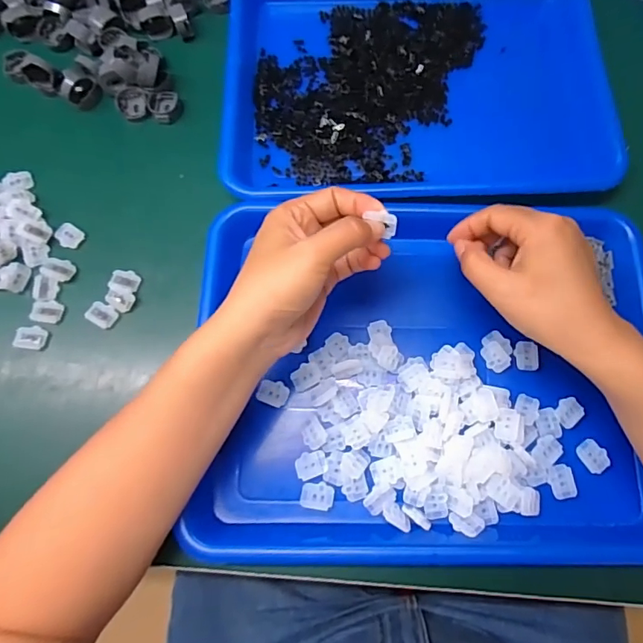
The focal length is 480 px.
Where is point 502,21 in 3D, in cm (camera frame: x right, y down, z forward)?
(17.1, -28.3, 41.6)

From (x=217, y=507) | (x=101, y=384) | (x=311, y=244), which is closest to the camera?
(x=311, y=244)

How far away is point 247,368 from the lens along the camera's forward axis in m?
0.29

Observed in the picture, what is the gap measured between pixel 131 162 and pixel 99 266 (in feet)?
0.32

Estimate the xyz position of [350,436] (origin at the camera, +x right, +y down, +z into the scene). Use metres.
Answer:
(0.022, 0.077, 0.332)

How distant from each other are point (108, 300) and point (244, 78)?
0.705 ft

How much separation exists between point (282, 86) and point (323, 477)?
32.8 centimetres

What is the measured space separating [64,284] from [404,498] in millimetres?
300

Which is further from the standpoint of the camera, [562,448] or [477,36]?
[477,36]

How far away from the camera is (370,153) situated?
1.301 feet

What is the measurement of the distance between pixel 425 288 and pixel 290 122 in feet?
0.61

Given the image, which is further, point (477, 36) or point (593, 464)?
point (477, 36)

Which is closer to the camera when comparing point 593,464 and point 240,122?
point 593,464

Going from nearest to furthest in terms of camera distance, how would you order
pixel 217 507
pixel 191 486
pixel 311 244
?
pixel 311 244 < pixel 191 486 < pixel 217 507

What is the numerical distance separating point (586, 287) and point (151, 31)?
1.432ft

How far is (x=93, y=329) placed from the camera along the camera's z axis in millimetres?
383

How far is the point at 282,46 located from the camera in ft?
1.43

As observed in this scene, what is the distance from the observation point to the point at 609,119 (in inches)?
14.22

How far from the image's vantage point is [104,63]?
1.387 feet

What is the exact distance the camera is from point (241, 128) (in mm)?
399

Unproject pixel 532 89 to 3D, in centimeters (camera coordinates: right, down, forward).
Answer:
(18.8, -20.8, 39.4)

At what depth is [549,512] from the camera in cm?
31.6

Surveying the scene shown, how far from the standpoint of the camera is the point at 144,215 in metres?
0.41
